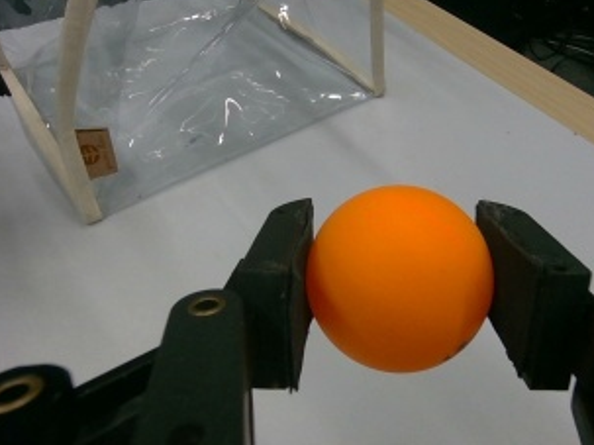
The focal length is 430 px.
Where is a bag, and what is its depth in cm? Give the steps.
Position in the image: (165, 67)
Edges: (12, 98), (369, 98)
Apparent size = 369 - 12 = 357 px
True size: about 28.5 cm
Depth = focal length * true size / apparent size = 430 * 28.5 / 357 = 34.3 cm
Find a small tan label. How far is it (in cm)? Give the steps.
Position in the image: (93, 138)
Edges: (91, 130), (102, 174)
Apparent size = sqrt((102 - 91)^2 + (174 - 130)^2) = 45 px
True size: about 2.8 cm
Depth = focal length * true size / apparent size = 430 * 2.8 / 45 = 26.8 cm
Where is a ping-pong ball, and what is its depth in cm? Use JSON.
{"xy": [398, 267], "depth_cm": 7.9}
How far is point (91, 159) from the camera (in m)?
0.26
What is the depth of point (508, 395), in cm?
22.0
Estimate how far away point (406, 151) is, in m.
0.33
